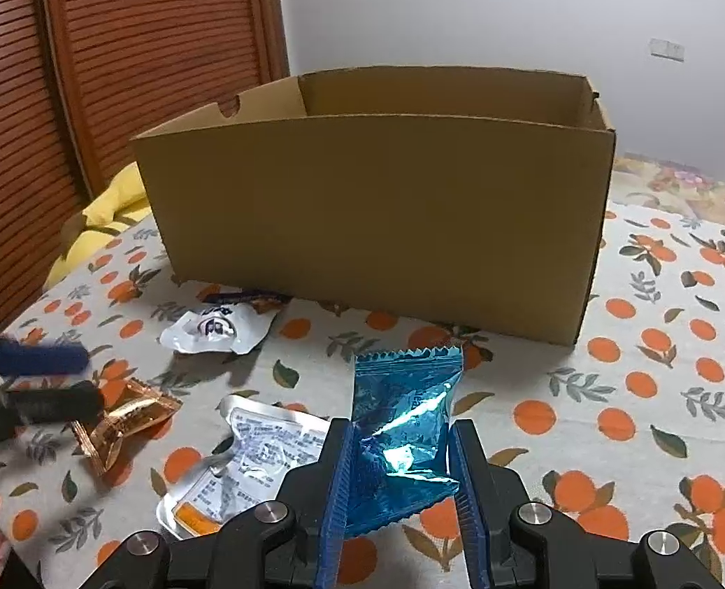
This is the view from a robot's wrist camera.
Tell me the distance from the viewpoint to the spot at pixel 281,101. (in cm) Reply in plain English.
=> The distance between the lens and the spot at pixel 281,101 is 41.8 cm.
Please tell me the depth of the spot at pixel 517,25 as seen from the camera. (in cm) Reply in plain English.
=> The spot at pixel 517,25 is at a depth of 164.3 cm.
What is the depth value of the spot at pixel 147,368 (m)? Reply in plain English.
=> The estimated depth of the spot at pixel 147,368 from the camera is 0.251 m.
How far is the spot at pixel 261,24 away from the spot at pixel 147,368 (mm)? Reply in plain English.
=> The distance of the spot at pixel 261,24 from the spot at pixel 147,368 is about 1287 mm.
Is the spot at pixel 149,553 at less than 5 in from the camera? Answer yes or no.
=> Yes.
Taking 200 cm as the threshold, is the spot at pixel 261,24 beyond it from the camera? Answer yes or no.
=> No.
